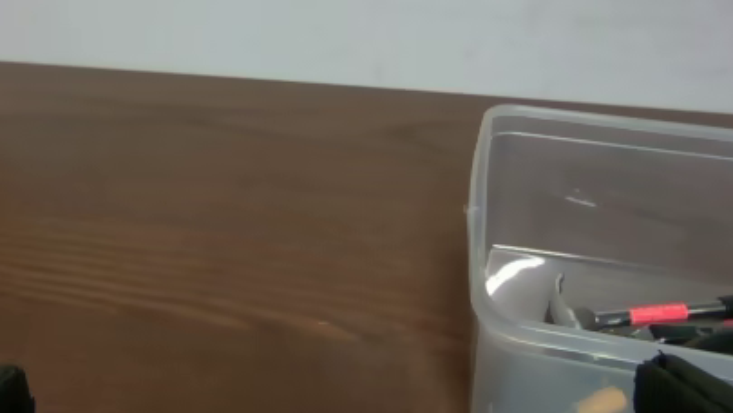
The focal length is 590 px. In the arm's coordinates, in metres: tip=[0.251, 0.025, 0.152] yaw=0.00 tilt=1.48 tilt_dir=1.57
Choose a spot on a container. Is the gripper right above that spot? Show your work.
Container: at (529, 287)
Where the gripper would land: below the image
Offset right in the image ≈ 0.116 m
Offset up in the image ≈ 0.212 m
Image right, in the arm's axes = (cos(yaw), sin(yaw)) = (cos(0.00), sin(0.00)) = (1.000, 0.000)
Image up, in the arm's axes = (-sin(yaw), cos(yaw)) = (0.000, 1.000)
Move = offset right × image right + offset up × image up = 0.116 × (1.000, 0.000) + 0.212 × (0.000, 1.000) = (0.116, 0.212) m
Target = tip + move = (0.251, 0.025) + (0.116, 0.212) = (0.367, 0.237) m
Length of the move = √(0.116² + 0.212²) = 0.242 m
Lined up (within 0.02 m)? 0.242 ≥ 0.02, so no
